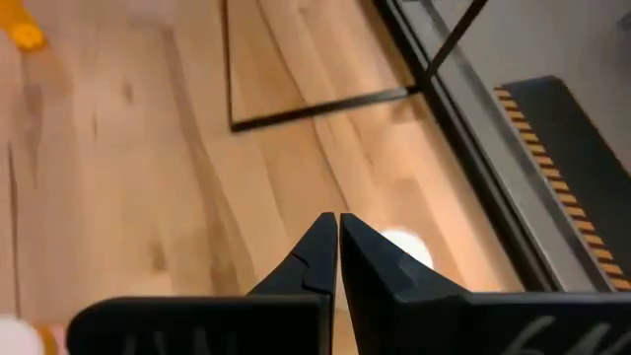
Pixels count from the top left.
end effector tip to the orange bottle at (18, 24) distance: 30.5 cm
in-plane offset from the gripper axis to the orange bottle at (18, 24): left by 23.8 cm, up by 7.9 cm
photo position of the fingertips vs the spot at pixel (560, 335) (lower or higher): higher
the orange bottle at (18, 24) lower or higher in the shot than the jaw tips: higher
